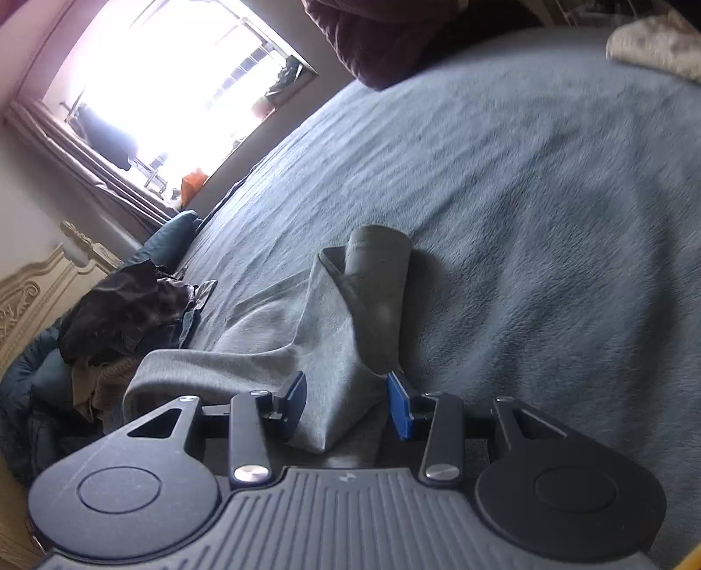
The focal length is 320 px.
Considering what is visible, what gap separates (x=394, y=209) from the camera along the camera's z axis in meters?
0.312

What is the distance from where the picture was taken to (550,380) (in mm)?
124

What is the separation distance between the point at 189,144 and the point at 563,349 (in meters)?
3.098

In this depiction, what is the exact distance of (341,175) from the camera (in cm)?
50.4

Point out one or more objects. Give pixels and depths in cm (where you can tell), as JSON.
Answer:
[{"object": "darker cuff", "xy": [377, 272], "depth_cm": 22.9}, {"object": "bunched sleeve", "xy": [333, 351]}, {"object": "carved headboard", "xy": [26, 298]}]

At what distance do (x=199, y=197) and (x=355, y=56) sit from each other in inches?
71.16

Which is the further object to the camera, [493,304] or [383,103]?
[383,103]

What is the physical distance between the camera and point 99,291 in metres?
0.684

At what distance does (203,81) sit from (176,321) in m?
2.600

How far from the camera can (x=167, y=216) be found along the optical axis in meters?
2.014

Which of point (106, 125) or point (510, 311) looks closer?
point (510, 311)

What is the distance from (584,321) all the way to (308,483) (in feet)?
0.469

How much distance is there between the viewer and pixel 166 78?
1.953 meters

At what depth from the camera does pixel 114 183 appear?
177.4 cm

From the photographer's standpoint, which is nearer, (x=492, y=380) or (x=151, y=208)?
(x=492, y=380)

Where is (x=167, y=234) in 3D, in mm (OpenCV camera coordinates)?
(-860, -302, 1362)

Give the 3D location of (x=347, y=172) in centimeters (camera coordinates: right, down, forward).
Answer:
(0.0, -20.0, 48.9)

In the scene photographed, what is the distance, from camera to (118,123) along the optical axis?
1816 mm
